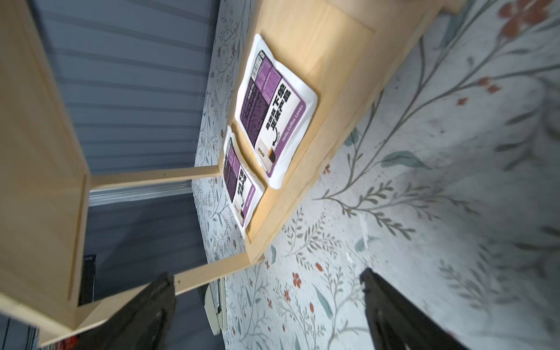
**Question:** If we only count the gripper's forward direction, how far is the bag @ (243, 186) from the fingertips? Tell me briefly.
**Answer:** Around 16.3 centimeters to go.

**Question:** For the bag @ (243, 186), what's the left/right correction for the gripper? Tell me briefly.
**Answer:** 3.9 centimeters to the left or so.

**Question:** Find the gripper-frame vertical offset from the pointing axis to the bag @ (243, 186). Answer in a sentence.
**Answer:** Go 4.5 centimeters down.

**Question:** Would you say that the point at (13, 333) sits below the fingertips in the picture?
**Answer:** Yes.

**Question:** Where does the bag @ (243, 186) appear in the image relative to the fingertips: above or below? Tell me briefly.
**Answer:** The bag @ (243, 186) appears above the fingertips in the image.

